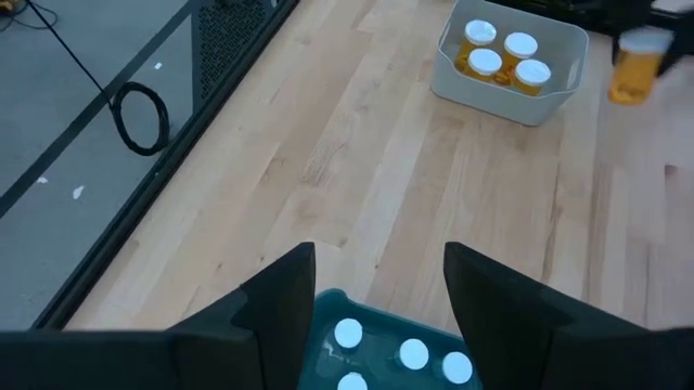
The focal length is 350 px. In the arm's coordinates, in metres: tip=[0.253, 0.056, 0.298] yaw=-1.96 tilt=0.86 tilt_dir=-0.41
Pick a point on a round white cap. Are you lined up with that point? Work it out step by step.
Round white cap: pixel (413, 348)
Where the gripper would land if lowered vertically: (353, 347)
Offset right in the image ≈ 0.056 m
Offset up in the image ≈ -0.001 m
Image right, in the arm's axes = (cos(yaw), sin(yaw)) = (cos(-1.96), sin(-1.96)) = (-0.379, -0.925)
Image up, in the arm's axes = (-sin(yaw), cos(yaw)) = (0.925, -0.379)
Move = offset right × image right + offset up × image up = 0.056 × (-0.379, -0.925) + (-0.001) × (0.925, -0.379) = (-0.022, -0.051) m
New position = tip + move = (0.253, 0.056) + (-0.022, -0.051) = (0.231, 0.005) m
Length of the move = √((-0.022)² + (-0.051)²) = 0.056 m
Lined up (within 0.02 m)? 0.056 ≥ 0.02, so no
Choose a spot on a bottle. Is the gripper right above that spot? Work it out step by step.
Bottle: pixel (644, 42)
Where the gripper would land if lowered vertically: (353, 347)
Offset right in the image ≈ 0.292 m
Offset up in the image ≈ 0.274 m
Image right, in the arm's axes = (cos(yaw), sin(yaw)) = (cos(-1.96), sin(-1.96)) = (-0.379, -0.925)
Image up, in the arm's axes = (-sin(yaw), cos(yaw)) = (0.925, -0.379)
Move = offset right × image right + offset up × image up = 0.292 × (-0.379, -0.925) + 0.274 × (0.925, -0.379) = (0.143, -0.374) m
New position = tip + move = (0.253, 0.056) + (0.143, -0.374) = (0.396, -0.318) m
Length of the move = √(0.143² + (-0.374)²) = 0.400 m
Lined up (within 0.02 m)? 0.400 ≥ 0.02, so no
